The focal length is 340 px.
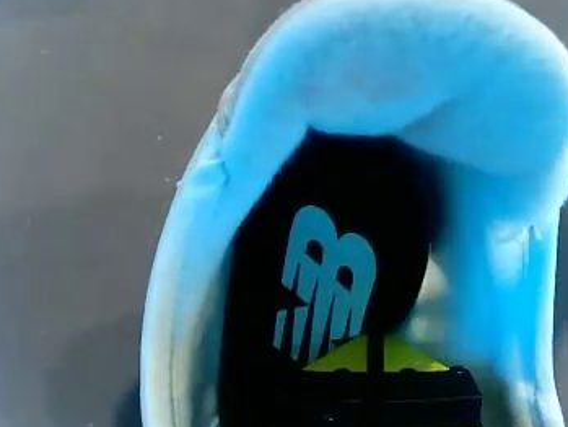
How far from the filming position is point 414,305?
11.0 cm

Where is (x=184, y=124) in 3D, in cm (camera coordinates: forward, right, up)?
(14.4, -4.5, 3.8)

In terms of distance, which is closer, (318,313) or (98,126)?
(318,313)

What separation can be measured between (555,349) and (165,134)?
9.00 inches

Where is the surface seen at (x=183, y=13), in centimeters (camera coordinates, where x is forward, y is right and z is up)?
(15.0, -5.8, 9.9)

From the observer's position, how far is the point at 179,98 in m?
0.14

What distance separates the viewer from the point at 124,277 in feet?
0.45

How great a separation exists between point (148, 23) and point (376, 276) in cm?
16.2

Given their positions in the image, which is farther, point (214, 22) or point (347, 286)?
point (214, 22)

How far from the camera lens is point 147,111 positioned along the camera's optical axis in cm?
14.4

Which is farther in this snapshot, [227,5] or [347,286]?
[227,5]

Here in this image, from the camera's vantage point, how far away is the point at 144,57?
147mm

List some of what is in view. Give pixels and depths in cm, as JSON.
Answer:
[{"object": "dark insole", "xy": [329, 282], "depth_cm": 10.8}]

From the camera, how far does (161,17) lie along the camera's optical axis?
15.0cm

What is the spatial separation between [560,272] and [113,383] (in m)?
0.24

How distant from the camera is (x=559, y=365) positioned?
13.3 cm

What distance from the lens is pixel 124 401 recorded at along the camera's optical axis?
130 mm
